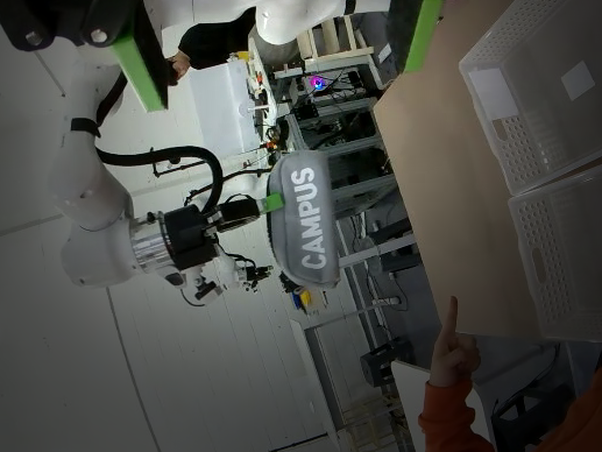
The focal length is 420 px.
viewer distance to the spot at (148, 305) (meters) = 4.11
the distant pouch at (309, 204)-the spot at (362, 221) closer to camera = distant pouch at (309, 204)
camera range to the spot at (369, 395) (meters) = 4.28
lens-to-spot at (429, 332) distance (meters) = 3.15
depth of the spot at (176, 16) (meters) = 0.74
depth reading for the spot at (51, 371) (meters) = 3.72
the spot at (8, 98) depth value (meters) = 3.65
